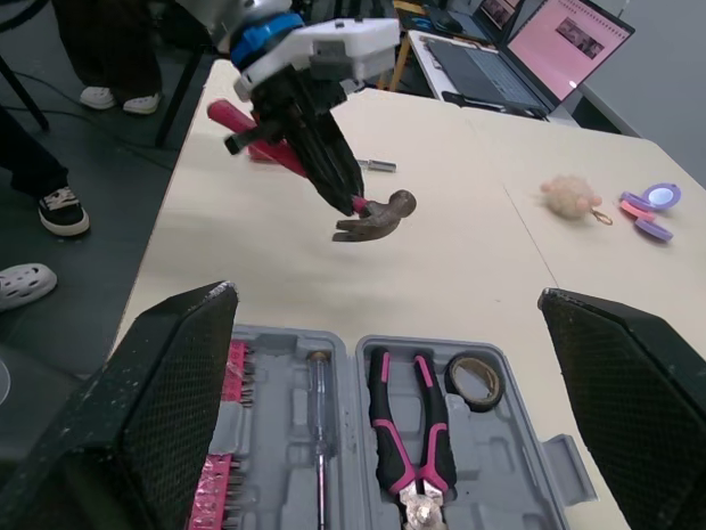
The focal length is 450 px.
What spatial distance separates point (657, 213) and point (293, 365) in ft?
1.886

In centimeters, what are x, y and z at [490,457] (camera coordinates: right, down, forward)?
(9.1, 12.8, 29.2)

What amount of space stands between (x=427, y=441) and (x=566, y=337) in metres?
0.215

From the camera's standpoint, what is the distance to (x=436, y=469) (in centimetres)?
26.7

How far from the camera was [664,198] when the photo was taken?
0.608 meters

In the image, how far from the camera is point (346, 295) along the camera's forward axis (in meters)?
0.384

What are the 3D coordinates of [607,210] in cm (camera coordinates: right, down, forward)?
(34.4, -7.4, 59.4)

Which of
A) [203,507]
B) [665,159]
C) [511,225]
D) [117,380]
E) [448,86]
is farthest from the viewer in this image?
[448,86]

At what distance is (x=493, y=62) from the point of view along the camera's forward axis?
4.015ft

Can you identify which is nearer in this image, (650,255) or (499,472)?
(499,472)

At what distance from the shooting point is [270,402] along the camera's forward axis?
0.292m

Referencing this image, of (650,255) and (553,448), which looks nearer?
(553,448)

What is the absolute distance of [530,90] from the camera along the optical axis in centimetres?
110.6

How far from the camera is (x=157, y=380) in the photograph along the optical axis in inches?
2.47

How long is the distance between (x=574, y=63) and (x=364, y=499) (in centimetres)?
113.4

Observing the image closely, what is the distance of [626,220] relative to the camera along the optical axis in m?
0.587

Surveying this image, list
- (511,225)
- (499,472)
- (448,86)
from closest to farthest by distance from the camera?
(499,472) < (511,225) < (448,86)

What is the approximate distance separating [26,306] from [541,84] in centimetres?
138.2

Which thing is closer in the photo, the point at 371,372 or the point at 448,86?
the point at 371,372

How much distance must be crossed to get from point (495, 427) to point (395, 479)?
0.090 m

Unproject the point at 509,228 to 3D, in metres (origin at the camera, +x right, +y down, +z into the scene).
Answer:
(0.182, -0.042, 0.515)

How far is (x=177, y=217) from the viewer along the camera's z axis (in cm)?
41.9

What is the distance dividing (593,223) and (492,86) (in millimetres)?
647
